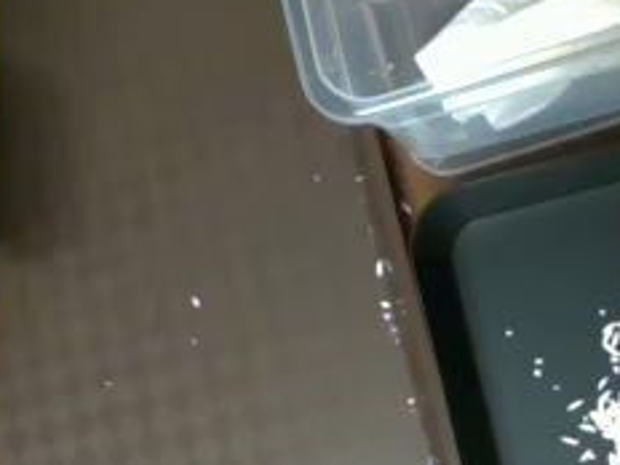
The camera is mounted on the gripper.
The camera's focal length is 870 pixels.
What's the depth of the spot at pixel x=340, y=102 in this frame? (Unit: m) Maybe 0.285 metres.
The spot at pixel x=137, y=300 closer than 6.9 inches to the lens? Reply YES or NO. NO
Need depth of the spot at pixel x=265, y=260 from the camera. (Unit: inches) 15.9 inches from the camera.
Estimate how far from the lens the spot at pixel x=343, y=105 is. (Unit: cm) Looks like 28.5 centimetres.
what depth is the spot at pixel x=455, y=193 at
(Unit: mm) Somewhere near 370 millimetres.
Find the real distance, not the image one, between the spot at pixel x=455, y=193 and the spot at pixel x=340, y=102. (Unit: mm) About 104 millimetres, straight-line.
